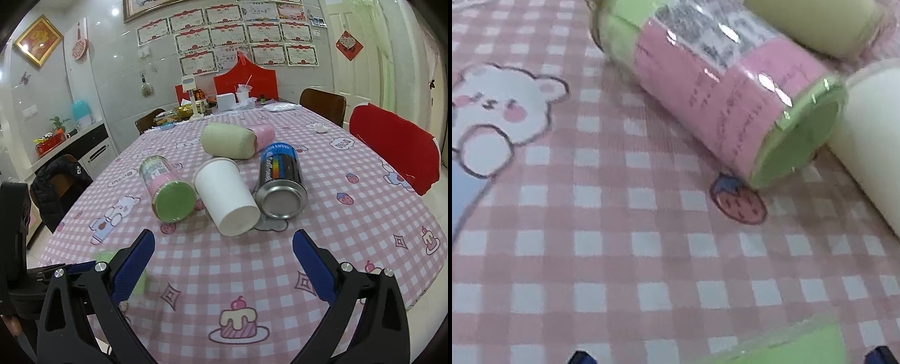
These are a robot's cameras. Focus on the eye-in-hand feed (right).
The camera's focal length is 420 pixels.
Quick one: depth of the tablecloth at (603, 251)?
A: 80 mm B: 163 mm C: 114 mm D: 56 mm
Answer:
B: 163 mm
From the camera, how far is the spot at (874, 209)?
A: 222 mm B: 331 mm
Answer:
A: 222 mm
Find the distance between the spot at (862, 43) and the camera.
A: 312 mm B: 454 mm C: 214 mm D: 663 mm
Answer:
A: 312 mm
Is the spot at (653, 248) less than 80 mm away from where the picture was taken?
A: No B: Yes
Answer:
A: No
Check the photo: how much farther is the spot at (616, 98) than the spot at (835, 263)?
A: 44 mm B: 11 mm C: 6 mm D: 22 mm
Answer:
A: 44 mm
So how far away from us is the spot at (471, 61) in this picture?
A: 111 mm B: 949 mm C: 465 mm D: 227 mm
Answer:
D: 227 mm
